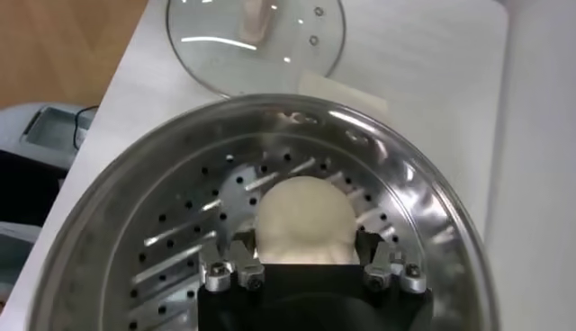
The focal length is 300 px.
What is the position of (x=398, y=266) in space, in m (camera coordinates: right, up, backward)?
(0.058, -0.054, -0.158)

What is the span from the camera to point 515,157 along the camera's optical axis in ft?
1.463

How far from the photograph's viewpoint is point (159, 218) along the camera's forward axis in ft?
0.846

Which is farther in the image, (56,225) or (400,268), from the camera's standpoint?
(56,225)

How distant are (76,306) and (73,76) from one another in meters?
1.296

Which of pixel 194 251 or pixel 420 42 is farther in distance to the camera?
pixel 420 42

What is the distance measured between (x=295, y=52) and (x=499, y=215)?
1.323ft

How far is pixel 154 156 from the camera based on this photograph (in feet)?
0.694

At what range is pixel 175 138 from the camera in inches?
8.25

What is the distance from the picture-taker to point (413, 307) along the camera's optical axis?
13.3 cm

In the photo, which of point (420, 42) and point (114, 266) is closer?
point (114, 266)

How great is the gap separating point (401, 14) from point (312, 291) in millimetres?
525

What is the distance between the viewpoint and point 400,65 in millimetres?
490

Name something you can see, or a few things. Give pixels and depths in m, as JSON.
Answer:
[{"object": "lid", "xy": [297, 53], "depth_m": 0.470}, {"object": "pale handle", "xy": [257, 16], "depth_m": 0.475}, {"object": "perforated floor", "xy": [181, 243], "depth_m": 0.255}]

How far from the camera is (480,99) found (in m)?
0.497

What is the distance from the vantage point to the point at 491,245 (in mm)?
439

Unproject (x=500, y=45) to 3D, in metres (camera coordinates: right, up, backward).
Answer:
(0.377, 0.218, -0.525)
